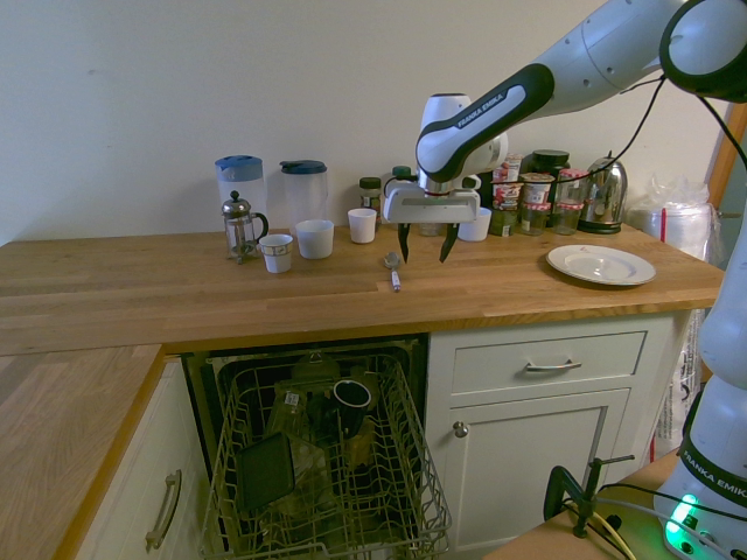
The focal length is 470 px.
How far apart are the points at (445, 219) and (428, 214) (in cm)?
3.9
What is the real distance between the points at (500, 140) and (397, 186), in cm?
21.8
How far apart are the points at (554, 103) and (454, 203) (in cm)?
33.9
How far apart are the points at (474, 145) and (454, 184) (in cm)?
19.8
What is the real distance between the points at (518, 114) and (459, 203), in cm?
31.4
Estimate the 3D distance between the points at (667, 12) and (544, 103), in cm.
16.2
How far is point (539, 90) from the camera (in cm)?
63.6
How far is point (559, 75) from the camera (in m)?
0.630
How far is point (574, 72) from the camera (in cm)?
62.1
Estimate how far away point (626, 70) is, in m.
0.594
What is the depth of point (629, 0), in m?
0.558
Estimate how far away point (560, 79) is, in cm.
63.0
